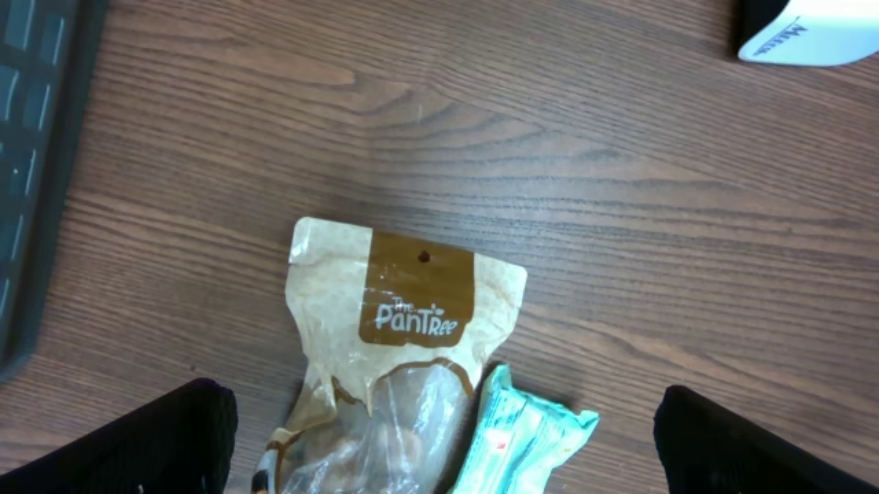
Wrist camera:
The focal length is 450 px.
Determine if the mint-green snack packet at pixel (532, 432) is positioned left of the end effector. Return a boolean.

False

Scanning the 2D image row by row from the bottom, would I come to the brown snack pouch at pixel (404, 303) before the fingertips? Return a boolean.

False.

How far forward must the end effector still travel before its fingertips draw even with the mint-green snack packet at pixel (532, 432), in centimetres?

The mint-green snack packet at pixel (532, 432) is 12.6 cm ahead.

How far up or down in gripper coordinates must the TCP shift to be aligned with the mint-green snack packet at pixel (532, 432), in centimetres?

The up/down move of the end effector in its own frame that lines it up with the mint-green snack packet at pixel (532, 432) is 15.1 cm down.

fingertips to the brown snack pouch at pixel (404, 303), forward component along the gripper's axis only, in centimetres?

It's 14.3 cm.

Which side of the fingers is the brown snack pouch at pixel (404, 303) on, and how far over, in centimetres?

Probably 2.0 cm left.

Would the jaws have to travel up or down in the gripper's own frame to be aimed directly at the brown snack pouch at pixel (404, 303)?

In the gripper's own frame, pointing straight at the brown snack pouch at pixel (404, 303) requires the gripper to move down.

